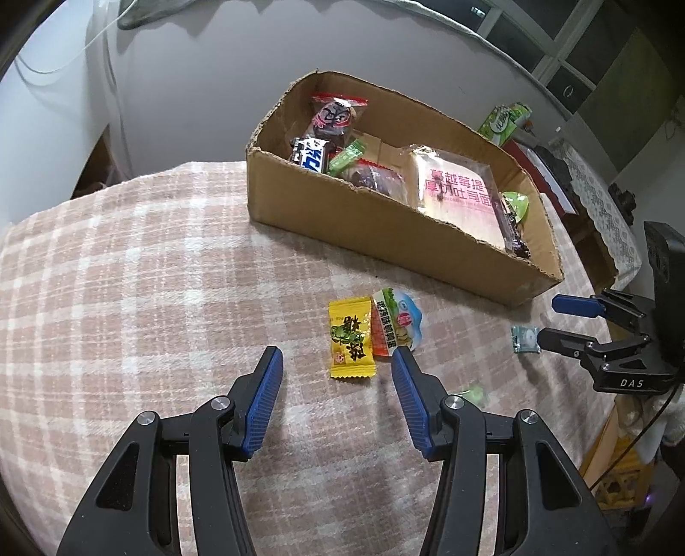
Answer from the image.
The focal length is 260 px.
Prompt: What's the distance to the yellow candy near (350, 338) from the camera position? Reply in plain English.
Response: Along the camera's viewing axis, the yellow candy near (350, 338) is 0.148 m out.

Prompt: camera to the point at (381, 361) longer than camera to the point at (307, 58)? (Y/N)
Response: N.

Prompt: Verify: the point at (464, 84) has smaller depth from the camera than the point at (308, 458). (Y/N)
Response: N.

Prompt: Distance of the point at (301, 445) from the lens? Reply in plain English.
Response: By my estimate, the point at (301, 445) is 0.127 m from the camera.

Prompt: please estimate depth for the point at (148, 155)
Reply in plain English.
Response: The depth of the point at (148, 155) is 0.494 m.

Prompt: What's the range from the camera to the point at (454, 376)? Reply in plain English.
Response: The distance from the camera to the point at (454, 376) is 0.169 m.

